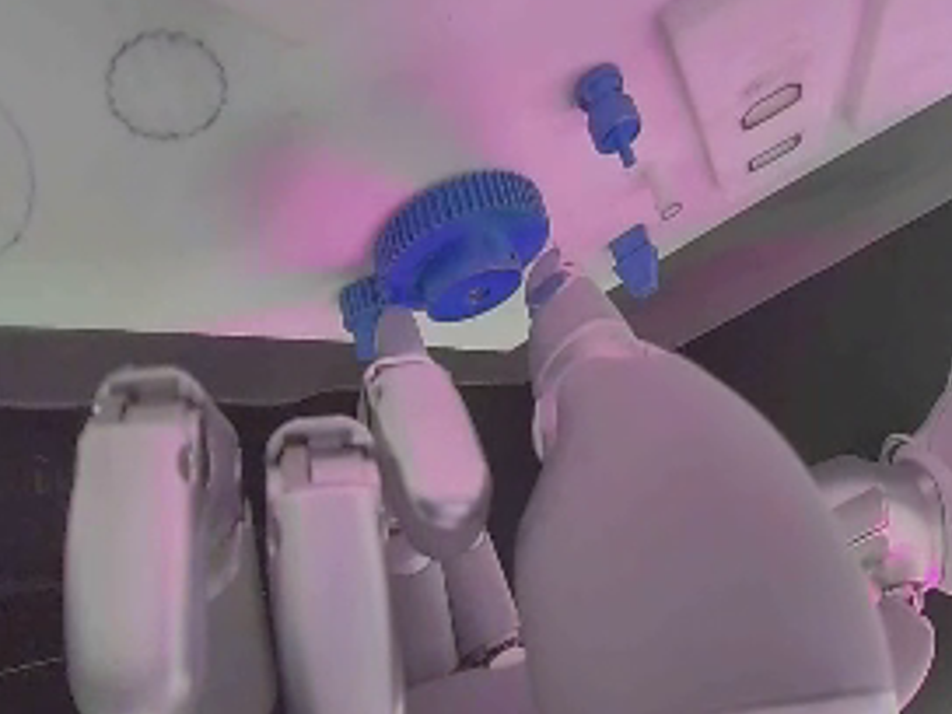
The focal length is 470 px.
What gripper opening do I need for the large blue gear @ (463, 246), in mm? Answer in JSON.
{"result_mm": 56}
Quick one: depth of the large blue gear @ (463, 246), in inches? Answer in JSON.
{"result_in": 5.7}
